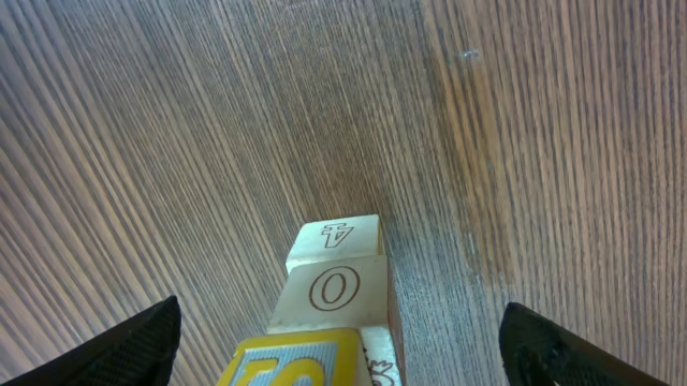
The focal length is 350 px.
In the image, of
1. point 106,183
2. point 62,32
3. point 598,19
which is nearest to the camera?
point 598,19

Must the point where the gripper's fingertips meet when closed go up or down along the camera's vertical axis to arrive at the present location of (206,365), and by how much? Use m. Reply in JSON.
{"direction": "down", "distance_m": 0.053}

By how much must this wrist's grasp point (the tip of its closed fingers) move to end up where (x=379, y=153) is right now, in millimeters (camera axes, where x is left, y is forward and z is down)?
(-14, 31, -49)

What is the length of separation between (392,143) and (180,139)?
8.0 cm

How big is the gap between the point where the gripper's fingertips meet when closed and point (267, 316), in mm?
75

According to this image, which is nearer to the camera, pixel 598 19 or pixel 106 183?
pixel 598 19

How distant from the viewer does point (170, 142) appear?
13.4cm

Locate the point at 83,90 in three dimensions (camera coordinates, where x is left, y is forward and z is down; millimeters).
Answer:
(97, 130, -38)

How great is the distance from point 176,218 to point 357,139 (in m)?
0.083

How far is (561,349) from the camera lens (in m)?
0.070

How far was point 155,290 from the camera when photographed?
0.161 metres

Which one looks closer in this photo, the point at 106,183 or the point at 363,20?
the point at 363,20

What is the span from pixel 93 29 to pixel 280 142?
0.076 metres

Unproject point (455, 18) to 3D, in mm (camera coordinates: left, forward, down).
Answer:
(-36, 107, -54)

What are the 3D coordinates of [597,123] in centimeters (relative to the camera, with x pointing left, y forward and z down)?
(-8.4, 11.3, -2.2)

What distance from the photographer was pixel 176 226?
147 millimetres

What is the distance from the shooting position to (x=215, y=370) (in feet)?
0.577

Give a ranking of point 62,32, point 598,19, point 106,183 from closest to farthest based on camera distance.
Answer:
point 598,19 < point 62,32 < point 106,183

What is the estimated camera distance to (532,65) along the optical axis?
10.9 centimetres

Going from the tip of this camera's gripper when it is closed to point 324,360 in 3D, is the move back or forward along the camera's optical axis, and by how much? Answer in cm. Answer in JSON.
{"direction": "back", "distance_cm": 2.4}

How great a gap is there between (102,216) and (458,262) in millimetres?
152

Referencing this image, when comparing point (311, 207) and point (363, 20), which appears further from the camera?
point (311, 207)

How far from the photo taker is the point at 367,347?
8.0cm

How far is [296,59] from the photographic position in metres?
0.117

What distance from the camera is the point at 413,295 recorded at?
0.477 ft

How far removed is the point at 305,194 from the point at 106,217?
90 millimetres

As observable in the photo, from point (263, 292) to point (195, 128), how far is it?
0.075 m
